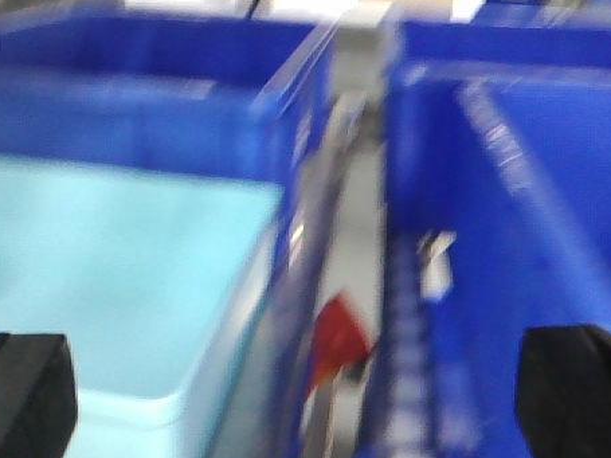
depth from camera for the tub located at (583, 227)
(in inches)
25.0 inches
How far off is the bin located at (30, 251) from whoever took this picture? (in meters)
0.526 meters
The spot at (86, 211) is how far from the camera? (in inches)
19.3 inches
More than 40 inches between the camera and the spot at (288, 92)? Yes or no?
no
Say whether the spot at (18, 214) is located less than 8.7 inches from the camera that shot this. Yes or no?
no
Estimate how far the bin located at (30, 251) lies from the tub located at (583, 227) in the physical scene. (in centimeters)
49.2 centimeters
